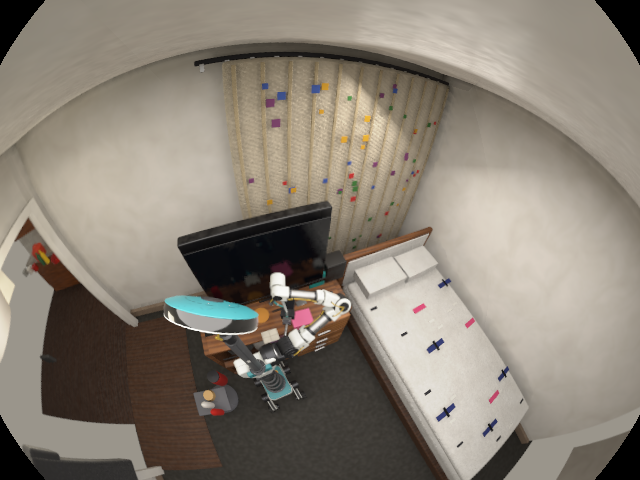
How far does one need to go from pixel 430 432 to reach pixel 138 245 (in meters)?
3.380

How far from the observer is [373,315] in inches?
82.14

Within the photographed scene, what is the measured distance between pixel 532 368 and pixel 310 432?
101.93 inches

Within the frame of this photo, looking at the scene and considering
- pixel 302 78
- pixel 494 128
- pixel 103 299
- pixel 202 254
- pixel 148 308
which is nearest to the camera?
pixel 202 254

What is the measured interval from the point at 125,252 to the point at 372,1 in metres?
2.615

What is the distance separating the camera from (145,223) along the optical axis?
5.233ft

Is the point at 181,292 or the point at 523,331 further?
the point at 181,292

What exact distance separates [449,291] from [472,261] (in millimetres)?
463

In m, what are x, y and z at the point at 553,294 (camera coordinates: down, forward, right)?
(0.517, 1.184, 2.214)

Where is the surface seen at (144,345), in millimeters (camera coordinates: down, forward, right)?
(1375, 1984, -2288)

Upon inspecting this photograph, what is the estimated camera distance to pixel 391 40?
0.604 m

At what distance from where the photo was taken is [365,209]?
2516 millimetres

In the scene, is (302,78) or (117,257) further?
(117,257)

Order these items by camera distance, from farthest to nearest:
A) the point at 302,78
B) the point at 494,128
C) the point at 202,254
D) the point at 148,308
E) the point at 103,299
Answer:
the point at 148,308 → the point at 103,299 → the point at 494,128 → the point at 302,78 → the point at 202,254

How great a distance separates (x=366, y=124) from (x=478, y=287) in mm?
2204

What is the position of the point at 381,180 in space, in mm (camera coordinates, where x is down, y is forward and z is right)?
(-650, 2278, 672)

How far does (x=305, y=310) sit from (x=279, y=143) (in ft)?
4.309

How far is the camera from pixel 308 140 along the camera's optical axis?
1.613m

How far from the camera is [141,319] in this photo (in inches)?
87.60

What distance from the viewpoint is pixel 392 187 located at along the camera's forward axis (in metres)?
2.436

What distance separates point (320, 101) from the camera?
55.34 inches

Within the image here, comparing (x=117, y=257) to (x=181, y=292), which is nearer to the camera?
(x=117, y=257)

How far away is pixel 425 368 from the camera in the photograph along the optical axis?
169.0 centimetres
